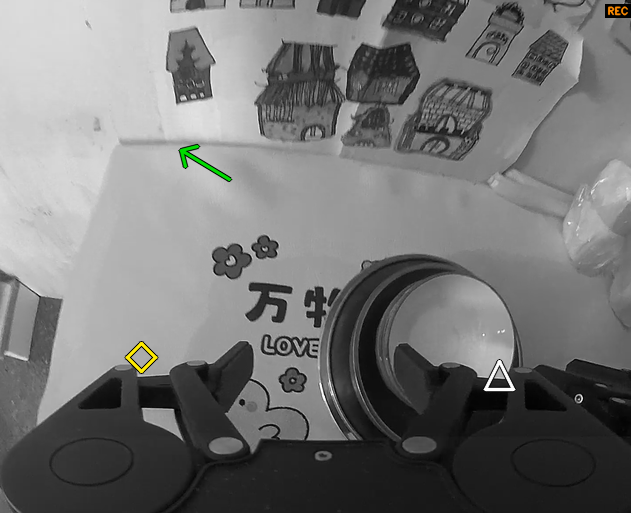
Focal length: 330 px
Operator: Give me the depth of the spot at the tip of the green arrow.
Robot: ~305 millimetres
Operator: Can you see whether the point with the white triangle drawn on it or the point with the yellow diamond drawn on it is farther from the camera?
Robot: the point with the yellow diamond drawn on it
